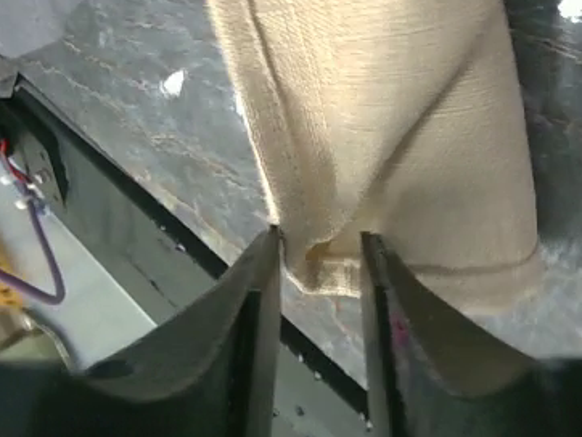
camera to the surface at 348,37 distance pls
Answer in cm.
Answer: 12.3
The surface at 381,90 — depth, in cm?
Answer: 12.2
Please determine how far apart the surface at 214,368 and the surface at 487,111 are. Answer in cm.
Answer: 7.8
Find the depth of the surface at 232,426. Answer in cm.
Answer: 8.4
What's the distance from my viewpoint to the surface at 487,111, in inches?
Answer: 4.9
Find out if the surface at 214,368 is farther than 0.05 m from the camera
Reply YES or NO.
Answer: YES.
